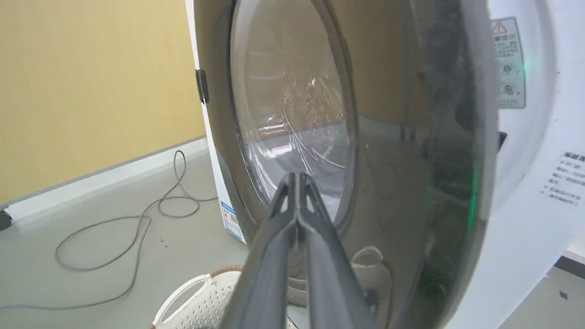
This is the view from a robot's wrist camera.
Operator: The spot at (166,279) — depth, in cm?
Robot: 63.2
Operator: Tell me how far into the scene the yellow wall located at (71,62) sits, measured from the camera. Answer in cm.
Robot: 76.0
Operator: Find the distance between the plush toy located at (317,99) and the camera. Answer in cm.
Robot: Not visible.
